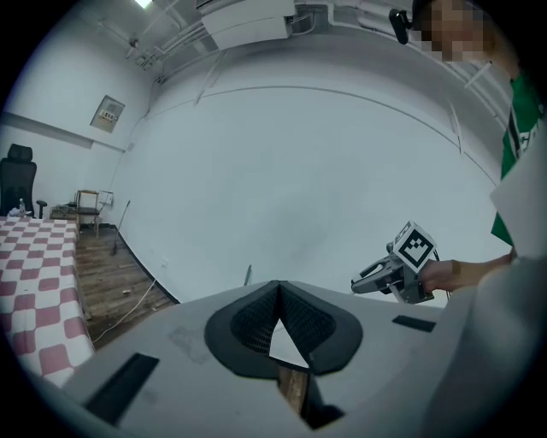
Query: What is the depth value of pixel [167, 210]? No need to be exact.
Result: about 39 in
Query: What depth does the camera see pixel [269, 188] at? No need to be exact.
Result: about 30 in
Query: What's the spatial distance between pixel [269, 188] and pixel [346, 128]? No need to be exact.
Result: about 25 in
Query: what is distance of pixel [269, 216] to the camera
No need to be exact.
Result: about 30 in
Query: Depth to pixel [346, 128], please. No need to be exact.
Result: about 26 in
